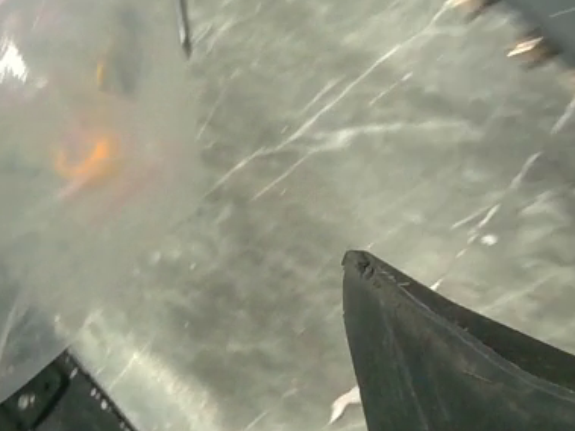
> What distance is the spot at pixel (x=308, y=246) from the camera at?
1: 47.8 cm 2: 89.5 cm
1
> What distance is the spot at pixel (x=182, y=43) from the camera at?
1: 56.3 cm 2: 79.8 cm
1
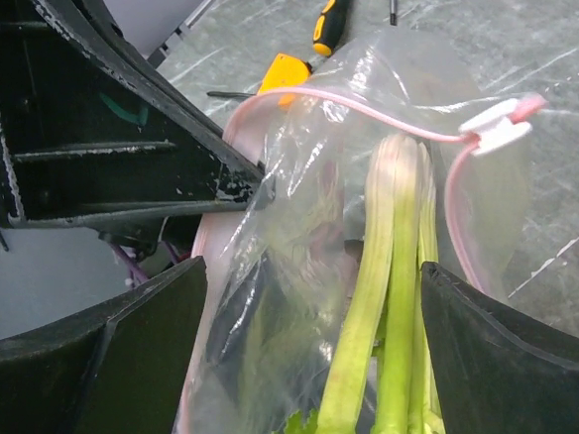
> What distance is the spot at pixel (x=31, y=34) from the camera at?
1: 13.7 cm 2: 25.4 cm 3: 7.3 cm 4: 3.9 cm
1
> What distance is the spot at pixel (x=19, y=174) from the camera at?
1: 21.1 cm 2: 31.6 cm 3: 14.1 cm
3
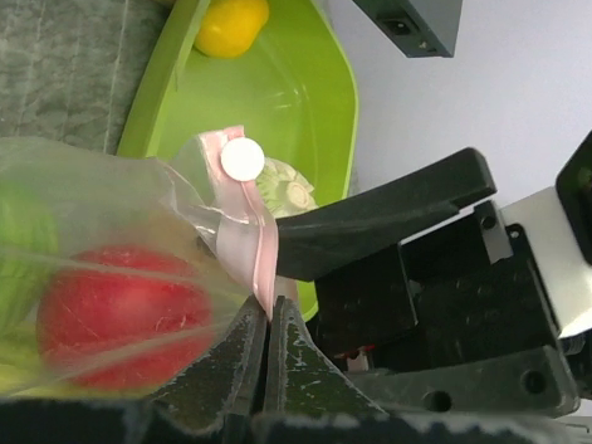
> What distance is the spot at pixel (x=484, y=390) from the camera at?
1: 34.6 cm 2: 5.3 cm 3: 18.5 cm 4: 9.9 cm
3
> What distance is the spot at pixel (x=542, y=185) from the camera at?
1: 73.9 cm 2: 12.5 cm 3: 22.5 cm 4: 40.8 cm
1
